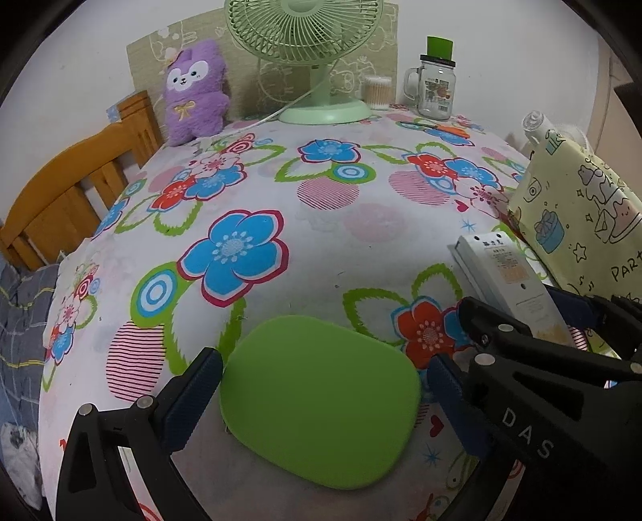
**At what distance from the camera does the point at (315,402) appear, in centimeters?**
around 9.8 centimeters

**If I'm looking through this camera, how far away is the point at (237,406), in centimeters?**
around 9.7 centimeters

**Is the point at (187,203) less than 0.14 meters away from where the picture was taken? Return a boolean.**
false

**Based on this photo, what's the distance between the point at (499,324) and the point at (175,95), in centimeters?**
around 53.3 centimeters

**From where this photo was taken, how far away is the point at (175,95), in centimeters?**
around 29.0 centimeters

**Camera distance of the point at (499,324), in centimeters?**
around 8.9 centimeters

